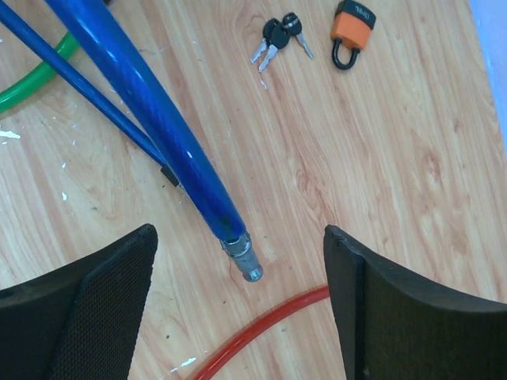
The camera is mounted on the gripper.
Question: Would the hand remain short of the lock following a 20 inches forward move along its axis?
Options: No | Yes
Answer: No

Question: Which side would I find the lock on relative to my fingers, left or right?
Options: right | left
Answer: right

